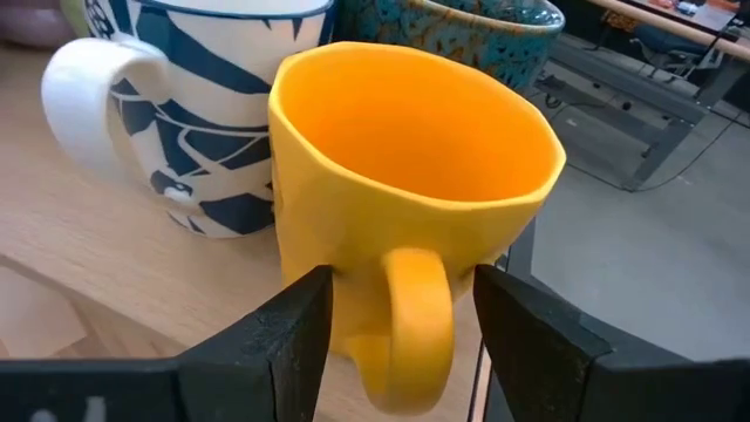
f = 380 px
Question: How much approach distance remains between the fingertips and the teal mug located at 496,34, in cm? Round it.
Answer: Approximately 5cm.

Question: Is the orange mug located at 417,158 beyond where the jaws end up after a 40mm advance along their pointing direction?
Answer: Yep.

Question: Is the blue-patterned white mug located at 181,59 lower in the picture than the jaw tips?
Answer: Nope.

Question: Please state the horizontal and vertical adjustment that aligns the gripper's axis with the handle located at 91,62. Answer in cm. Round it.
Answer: Left by 8cm and up by 6cm.

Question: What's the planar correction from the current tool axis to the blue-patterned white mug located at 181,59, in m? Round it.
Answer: Left by 0.07m and up by 0.06m.

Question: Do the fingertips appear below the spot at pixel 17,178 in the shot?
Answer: Yep.

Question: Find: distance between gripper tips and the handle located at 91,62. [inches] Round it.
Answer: Approximately 4in.

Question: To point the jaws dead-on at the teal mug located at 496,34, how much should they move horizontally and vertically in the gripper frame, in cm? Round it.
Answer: Right by 3cm and up by 7cm.

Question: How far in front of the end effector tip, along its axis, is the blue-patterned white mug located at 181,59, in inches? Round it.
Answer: Approximately 1in.

